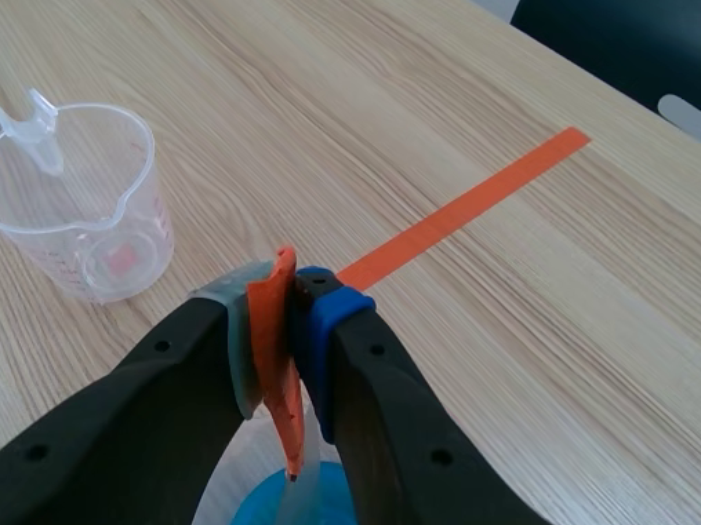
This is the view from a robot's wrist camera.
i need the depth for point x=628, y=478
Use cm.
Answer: 26.7 centimeters
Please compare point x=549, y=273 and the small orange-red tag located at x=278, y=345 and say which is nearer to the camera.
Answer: The small orange-red tag located at x=278, y=345
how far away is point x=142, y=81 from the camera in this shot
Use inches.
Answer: 17.1 inches
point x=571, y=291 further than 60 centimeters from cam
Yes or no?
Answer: No
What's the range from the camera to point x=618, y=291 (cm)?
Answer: 32.7 centimeters
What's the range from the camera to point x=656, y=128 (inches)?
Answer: 15.9 inches
